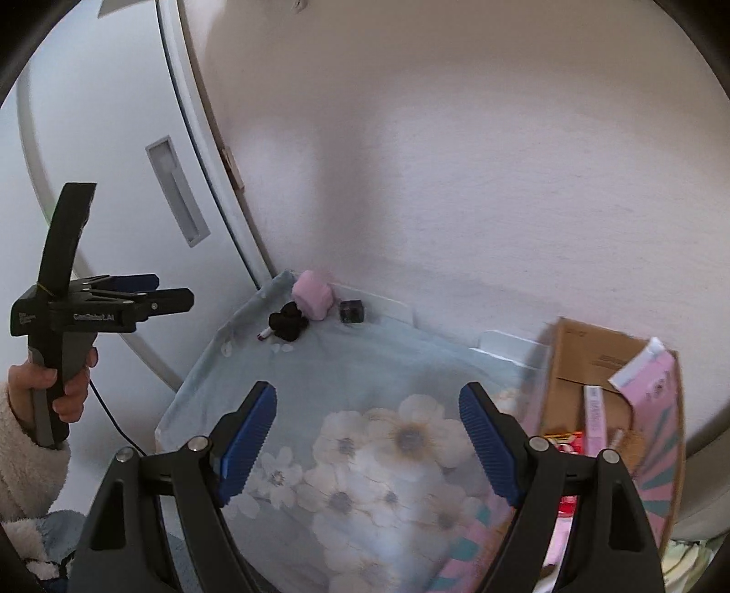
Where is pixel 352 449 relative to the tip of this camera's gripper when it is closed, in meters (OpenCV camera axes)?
(-0.016, 0.117, 0.145)

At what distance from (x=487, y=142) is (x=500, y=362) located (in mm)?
250

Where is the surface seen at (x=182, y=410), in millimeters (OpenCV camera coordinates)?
(-280, 158, 339)

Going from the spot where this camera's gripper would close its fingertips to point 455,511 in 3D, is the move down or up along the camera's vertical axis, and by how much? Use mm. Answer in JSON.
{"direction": "down", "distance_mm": 157}

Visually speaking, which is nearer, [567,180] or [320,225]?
[567,180]

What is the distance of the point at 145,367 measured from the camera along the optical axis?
35.4 centimetres

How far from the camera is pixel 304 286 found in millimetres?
415

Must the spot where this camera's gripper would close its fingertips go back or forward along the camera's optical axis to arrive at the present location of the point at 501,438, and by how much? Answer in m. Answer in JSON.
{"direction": "back", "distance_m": 0.055}

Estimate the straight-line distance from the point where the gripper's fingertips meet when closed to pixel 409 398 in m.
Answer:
0.20

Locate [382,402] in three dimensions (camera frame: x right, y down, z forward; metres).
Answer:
(0.018, 0.110, 0.311)

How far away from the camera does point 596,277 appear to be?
193mm

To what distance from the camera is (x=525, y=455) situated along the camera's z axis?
66 mm

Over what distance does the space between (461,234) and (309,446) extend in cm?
27.6

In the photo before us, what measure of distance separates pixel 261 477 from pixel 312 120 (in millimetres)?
394

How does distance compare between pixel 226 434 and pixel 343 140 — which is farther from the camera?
pixel 343 140

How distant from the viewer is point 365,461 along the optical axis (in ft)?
0.86

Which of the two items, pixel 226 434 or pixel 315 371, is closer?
pixel 226 434

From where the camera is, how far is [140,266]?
0.32m

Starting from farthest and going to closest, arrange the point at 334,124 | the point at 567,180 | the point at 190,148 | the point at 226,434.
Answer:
the point at 190,148
the point at 334,124
the point at 567,180
the point at 226,434

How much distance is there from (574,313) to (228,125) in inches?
19.58

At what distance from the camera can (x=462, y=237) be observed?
0.26 meters

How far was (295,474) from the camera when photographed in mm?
256

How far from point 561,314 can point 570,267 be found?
0.06 meters

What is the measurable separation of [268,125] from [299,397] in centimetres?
34.7

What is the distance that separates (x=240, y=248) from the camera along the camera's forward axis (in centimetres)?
47.5

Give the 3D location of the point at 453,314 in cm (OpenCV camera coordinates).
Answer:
(10.6, 1.0, 33.0)

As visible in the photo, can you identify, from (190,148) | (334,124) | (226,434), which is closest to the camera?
(226,434)
